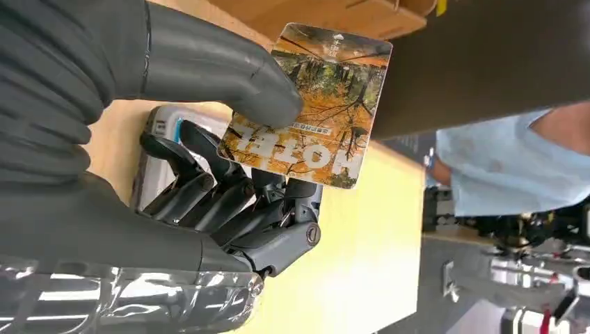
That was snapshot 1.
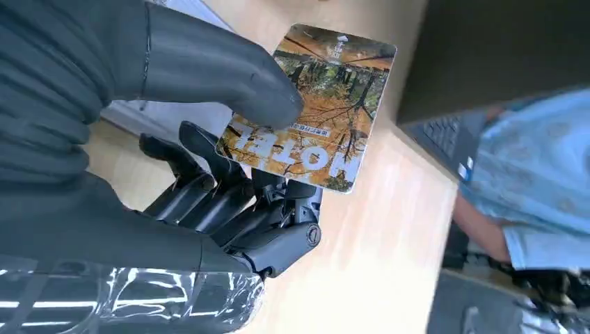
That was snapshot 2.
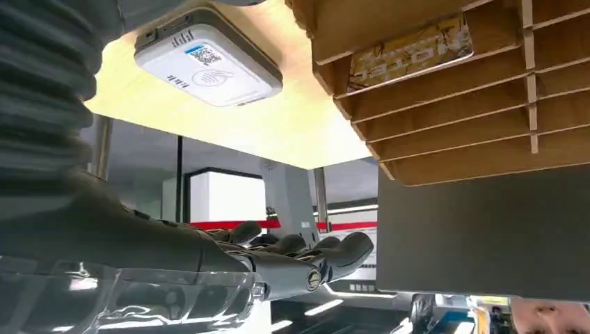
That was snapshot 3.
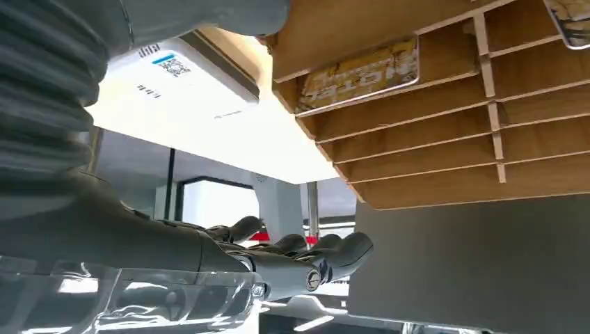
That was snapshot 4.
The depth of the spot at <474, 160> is 0.186 m.
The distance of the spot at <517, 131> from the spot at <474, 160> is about 0.028 m.
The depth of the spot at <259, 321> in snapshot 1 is 0.284 m.
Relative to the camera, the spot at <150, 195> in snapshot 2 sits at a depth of 0.215 m.
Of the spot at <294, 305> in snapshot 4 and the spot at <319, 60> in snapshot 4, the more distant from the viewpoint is the spot at <294, 305> in snapshot 4.
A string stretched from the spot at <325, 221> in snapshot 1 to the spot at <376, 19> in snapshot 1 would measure 0.224 m.
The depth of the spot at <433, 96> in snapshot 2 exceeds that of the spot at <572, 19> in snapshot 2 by 0.109 m.
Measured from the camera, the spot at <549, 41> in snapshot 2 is 0.220 m away.
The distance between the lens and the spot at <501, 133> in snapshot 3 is 0.198 m.
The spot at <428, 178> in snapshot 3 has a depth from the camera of 0.241 m.
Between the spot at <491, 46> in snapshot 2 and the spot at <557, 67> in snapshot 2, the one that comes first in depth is the spot at <557, 67> in snapshot 2.
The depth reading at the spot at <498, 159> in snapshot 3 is 0.216 m.
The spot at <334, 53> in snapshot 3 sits 0.170 m from the camera.
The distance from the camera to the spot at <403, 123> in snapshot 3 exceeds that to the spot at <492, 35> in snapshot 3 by 0.063 m.
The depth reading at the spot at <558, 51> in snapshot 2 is 0.212 m.
